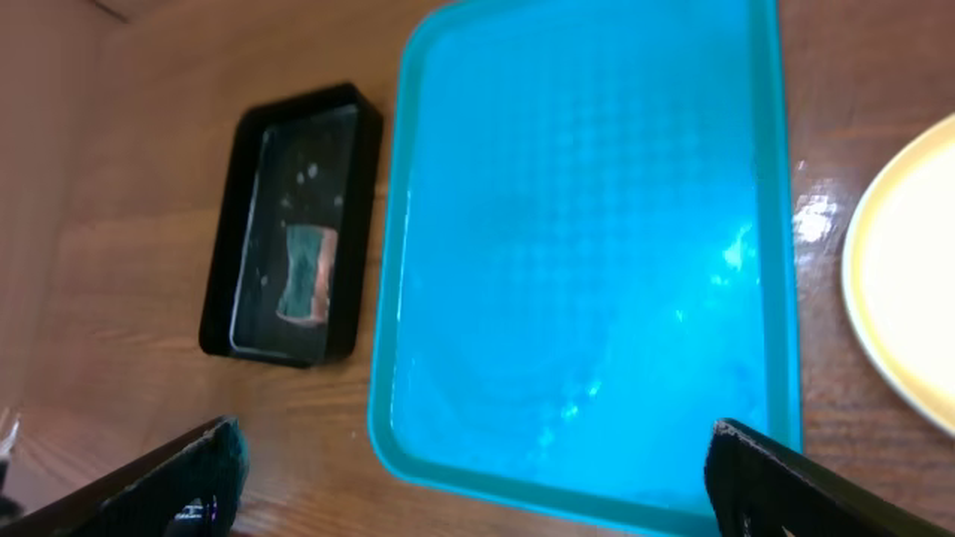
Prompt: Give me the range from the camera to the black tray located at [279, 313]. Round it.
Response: 0.48 meters

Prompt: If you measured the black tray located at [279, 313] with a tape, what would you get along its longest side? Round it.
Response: 0.27 meters

